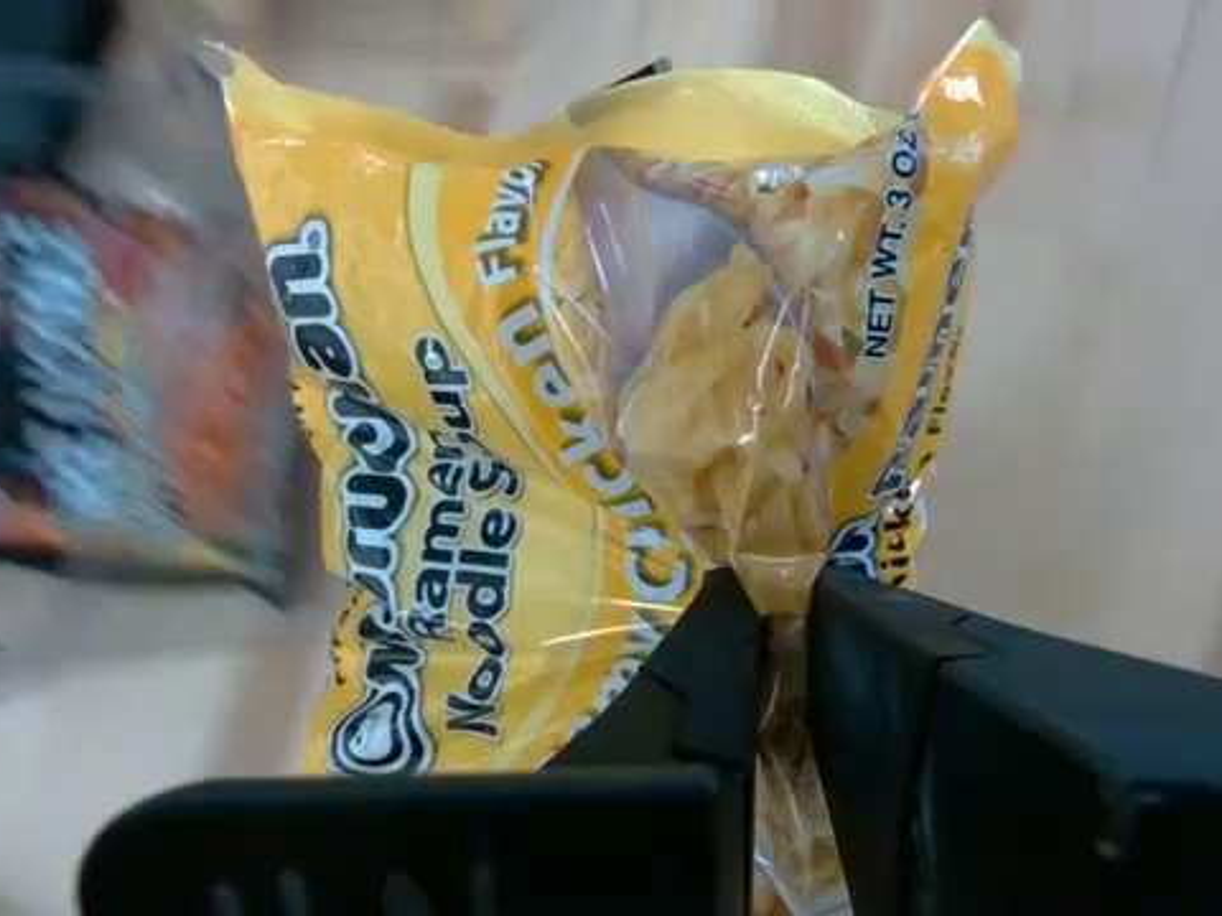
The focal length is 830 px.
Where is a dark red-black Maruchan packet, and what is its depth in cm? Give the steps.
Position in the image: (90, 446)
Edge pixels: (65, 570), (97, 205)
Apparent size = √((97 − 65)² + (570 − 205)²) = 366 px
Actual size ≈ 12.2 cm
Distance = focal length × actual size ÷ apparent size = 830 × 12.2 ÷ 366 = 27.7 cm
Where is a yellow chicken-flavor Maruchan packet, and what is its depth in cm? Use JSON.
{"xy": [622, 304], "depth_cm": 11.2}
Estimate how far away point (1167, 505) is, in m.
0.215
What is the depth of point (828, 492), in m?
0.106
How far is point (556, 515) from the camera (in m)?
0.126
